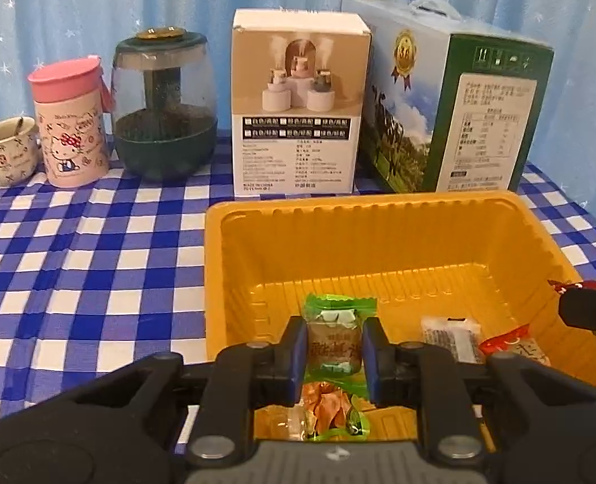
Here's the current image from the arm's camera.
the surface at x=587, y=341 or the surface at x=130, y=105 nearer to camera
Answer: the surface at x=587, y=341
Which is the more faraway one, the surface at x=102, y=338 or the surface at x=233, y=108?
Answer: the surface at x=233, y=108
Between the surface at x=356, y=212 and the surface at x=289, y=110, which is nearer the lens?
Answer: the surface at x=356, y=212
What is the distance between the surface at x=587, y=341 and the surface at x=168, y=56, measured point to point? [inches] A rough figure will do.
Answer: 18 inches
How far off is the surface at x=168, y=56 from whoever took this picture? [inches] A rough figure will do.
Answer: 16 inches
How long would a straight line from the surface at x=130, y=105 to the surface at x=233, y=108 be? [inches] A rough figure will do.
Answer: 5 inches
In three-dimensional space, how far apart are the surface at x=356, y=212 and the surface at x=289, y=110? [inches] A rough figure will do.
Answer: 6 inches
